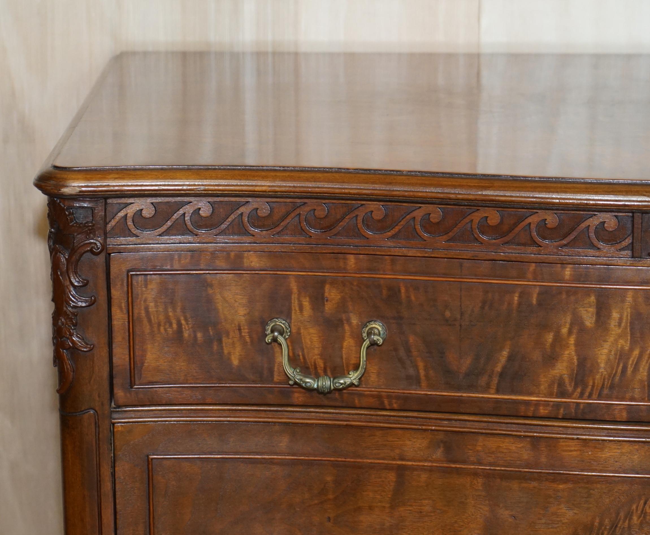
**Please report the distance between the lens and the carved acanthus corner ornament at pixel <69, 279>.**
about 101.7 centimetres

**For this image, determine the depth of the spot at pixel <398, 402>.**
about 105.1 centimetres

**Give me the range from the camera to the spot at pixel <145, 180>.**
about 98.7 centimetres

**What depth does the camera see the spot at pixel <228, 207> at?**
about 101.0 centimetres

